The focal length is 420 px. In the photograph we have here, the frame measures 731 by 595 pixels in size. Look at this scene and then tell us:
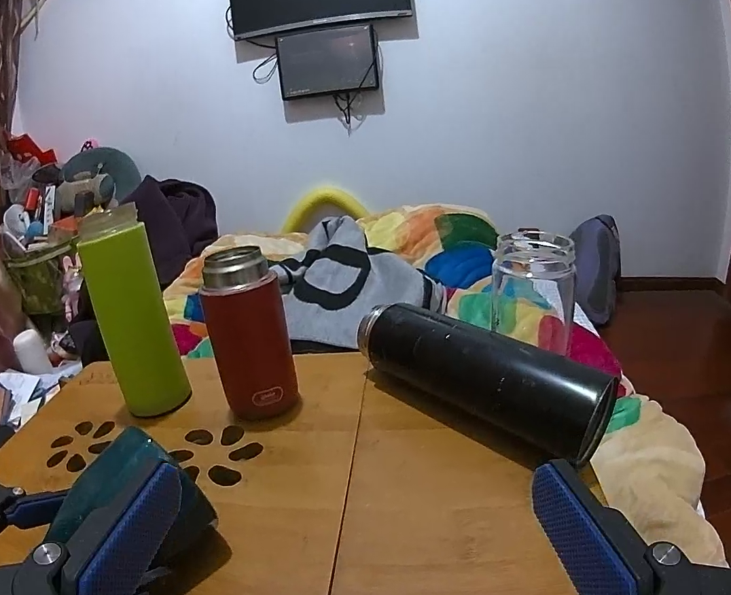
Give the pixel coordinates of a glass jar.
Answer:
[532,287]

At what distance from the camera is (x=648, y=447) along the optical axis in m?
0.345

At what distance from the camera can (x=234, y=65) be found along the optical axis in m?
1.590

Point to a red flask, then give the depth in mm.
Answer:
[249, 330], 288 mm

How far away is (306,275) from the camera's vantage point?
2.080 ft

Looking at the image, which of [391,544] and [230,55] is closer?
[391,544]

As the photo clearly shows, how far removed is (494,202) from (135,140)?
1707mm

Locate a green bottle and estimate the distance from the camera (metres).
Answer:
[130,317], 0.302 metres

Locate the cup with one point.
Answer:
[118, 472]

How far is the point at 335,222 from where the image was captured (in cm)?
76.7

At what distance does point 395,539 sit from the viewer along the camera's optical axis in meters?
0.198

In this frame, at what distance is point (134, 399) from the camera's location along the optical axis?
0.321m

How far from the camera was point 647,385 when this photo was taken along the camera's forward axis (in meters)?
1.237

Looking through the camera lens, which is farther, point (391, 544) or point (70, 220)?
point (70, 220)

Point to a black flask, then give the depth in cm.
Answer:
(486, 381), 25.9 cm

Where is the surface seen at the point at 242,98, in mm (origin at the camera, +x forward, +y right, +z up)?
(1654, -526, 892)

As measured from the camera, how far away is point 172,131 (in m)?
1.709

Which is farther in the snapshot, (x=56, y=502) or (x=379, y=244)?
(x=379, y=244)

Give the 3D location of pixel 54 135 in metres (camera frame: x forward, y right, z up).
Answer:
(1.677, -1.643, 0.934)

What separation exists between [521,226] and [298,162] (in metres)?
1.036

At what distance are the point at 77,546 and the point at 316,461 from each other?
21.5 centimetres

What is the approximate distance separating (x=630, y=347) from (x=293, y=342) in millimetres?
1516
